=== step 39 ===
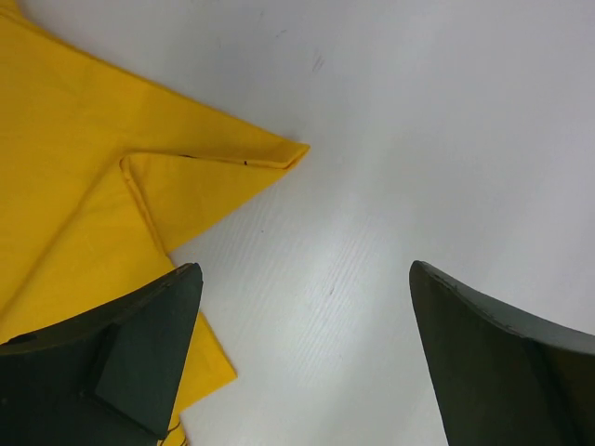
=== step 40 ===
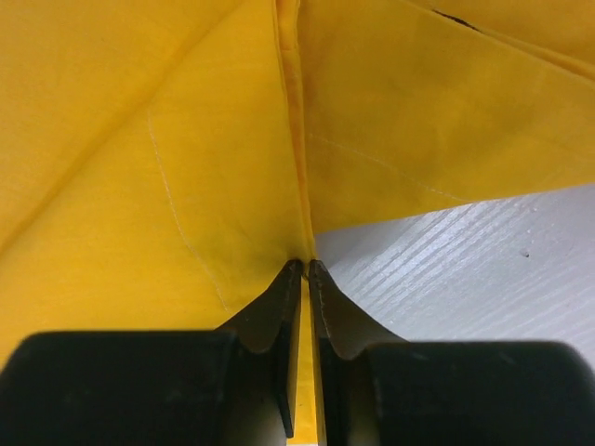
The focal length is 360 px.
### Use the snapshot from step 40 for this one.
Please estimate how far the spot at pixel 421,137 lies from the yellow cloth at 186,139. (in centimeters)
Approx. 8.1 centimeters

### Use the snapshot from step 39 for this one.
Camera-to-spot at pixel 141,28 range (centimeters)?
Approx. 26.6 centimeters

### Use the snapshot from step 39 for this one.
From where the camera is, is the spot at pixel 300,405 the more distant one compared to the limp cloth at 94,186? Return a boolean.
True

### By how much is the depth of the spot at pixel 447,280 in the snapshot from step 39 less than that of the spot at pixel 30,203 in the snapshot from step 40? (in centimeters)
3.2 centimeters

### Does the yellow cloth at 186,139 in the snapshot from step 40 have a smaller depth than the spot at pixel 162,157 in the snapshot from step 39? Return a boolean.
True

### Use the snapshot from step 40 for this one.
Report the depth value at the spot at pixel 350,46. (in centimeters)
Approx. 10.9 centimeters

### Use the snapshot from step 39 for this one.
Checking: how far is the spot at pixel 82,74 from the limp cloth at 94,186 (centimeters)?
Approx. 8.1 centimeters

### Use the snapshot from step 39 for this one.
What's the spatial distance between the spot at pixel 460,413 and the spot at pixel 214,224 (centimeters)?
Approx. 23.8 centimeters

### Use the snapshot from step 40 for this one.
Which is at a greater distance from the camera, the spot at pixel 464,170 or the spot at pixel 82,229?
The spot at pixel 82,229

